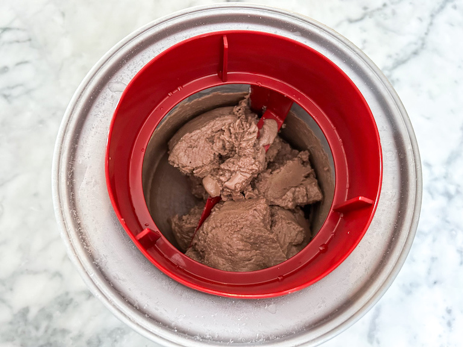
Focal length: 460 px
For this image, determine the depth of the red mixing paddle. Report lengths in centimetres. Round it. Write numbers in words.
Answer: Twenty-one centimetres
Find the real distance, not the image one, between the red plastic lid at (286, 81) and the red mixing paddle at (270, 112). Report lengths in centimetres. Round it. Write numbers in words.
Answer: Two centimetres
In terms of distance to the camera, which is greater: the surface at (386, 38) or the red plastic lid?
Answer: The surface at (386, 38)
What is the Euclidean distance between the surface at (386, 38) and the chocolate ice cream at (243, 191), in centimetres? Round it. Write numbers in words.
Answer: Thirteen centimetres
